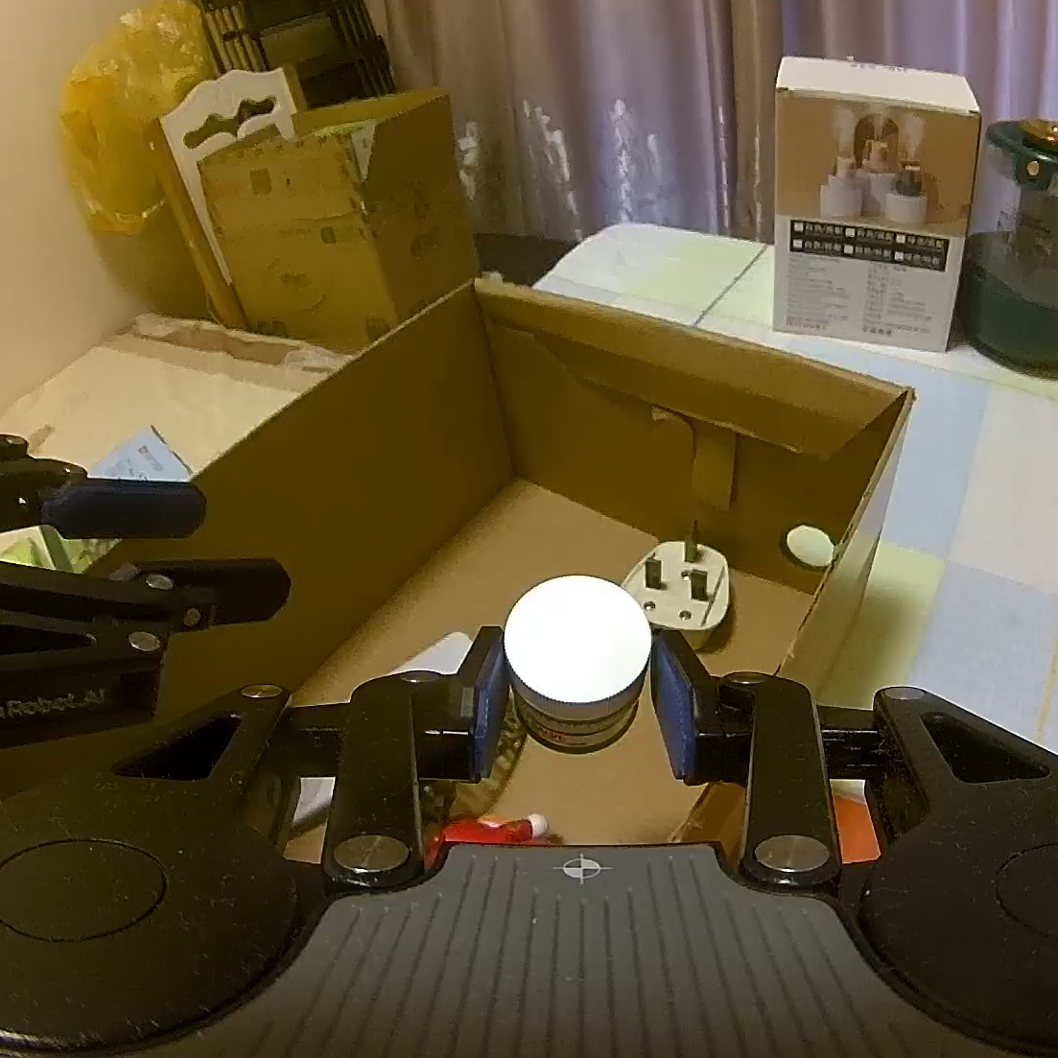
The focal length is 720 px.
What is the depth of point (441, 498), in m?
0.365
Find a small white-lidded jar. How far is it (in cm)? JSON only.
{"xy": [577, 655], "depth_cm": 12.5}
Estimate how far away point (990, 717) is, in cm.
26.5
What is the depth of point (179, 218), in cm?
110.6
